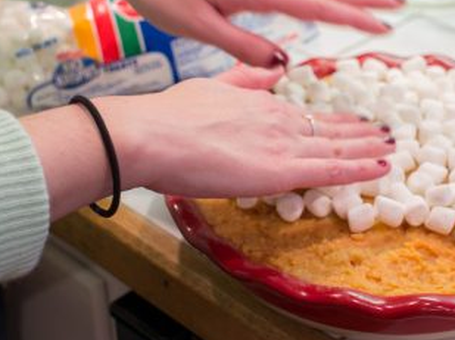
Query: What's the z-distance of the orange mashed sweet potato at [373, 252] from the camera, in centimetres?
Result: Depth: 97.5 centimetres.
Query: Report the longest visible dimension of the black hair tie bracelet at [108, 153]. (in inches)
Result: Estimated 2.6 inches.
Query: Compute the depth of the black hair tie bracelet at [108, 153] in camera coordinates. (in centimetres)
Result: About 91.9 centimetres.
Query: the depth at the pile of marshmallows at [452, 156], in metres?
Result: Roughly 1.028 metres.
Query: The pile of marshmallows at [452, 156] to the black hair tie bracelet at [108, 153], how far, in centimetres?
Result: Best guess: 21.9 centimetres.
